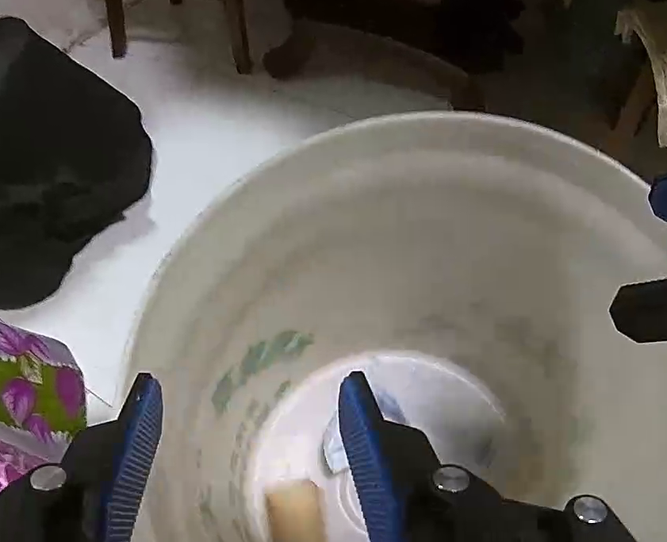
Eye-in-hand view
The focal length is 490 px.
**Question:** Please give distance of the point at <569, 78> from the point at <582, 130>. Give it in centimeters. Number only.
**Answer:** 23.8

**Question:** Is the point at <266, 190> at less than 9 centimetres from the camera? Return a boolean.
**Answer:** False

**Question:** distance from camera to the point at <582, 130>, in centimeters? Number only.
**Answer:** 112.6

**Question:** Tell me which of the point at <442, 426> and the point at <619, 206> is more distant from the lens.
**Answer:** point at <442, 426>

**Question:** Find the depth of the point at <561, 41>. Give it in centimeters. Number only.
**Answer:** 132.1

